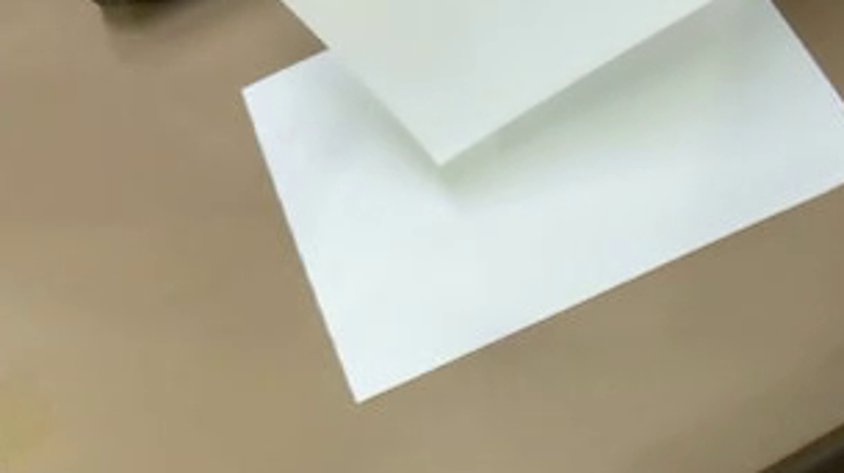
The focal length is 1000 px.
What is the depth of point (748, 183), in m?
0.501
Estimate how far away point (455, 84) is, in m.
0.397
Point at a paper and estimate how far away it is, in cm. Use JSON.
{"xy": [715, 125], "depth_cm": 51.5}
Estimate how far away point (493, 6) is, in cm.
38.2
